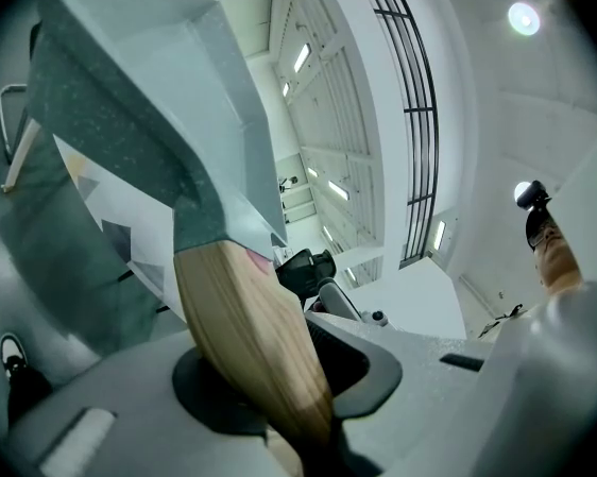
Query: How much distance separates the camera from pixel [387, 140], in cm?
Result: 175.6
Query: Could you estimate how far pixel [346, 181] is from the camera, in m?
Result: 3.718
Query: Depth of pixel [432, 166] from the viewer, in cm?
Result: 221.7
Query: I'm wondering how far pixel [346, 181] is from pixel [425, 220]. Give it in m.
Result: 1.970
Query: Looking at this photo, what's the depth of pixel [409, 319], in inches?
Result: 95.9
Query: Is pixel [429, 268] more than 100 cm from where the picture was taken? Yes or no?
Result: yes
